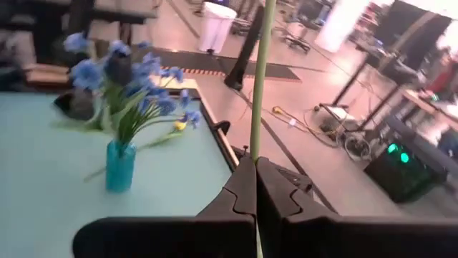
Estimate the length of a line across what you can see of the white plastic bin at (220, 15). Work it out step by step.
Real span ≈ 36.7 cm
Opposite edges: (202, 26), (228, 31)
Span in the image = √((228 − 202)² + (31 − 26)²) = 26 px
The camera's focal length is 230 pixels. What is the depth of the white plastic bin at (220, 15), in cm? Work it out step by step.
Distance = focal length × real span ÷ span in the image = 230 × 36.7 ÷ 26 = 324.7 cm
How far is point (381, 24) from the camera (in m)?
2.643
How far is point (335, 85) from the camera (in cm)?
432.8
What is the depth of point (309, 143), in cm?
260.5
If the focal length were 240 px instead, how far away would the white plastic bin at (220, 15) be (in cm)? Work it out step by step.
Distance = focal length × real span ÷ span in the image = 240 × 36.7 ÷ 26 = 338.8 cm
